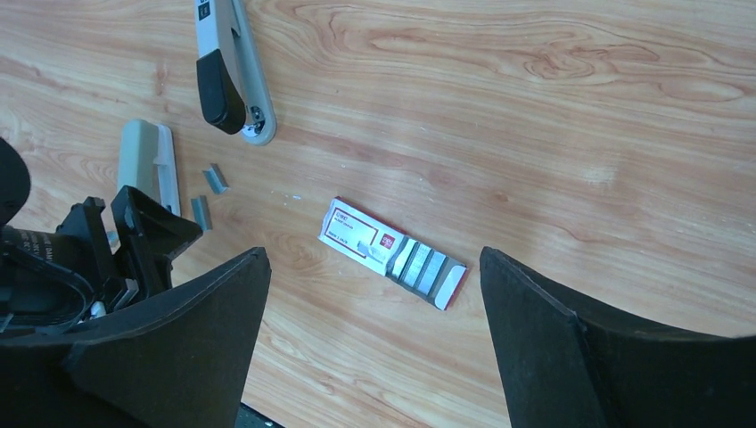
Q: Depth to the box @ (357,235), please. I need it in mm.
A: about 313 mm
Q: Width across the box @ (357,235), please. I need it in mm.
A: about 37 mm
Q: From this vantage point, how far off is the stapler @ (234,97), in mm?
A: about 312 mm
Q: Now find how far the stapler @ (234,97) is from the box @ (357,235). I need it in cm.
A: about 15.1 cm
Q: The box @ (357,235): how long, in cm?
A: about 12.3 cm
